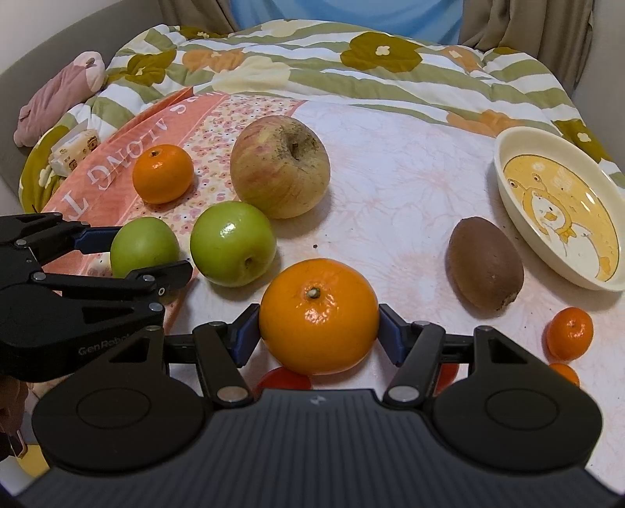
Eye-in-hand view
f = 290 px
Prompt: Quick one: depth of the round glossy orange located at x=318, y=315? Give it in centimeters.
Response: Approximately 11.5 centimeters.

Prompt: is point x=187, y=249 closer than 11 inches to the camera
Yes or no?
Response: yes

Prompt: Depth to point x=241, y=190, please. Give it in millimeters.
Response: 185 millimeters.

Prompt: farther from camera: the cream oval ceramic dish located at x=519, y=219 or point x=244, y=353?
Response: My answer is the cream oval ceramic dish located at x=519, y=219.

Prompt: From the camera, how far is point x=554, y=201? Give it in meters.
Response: 0.216 meters, roughly.

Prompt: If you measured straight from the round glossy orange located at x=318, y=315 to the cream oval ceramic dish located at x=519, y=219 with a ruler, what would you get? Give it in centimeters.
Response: Best guess: 17.2 centimeters.

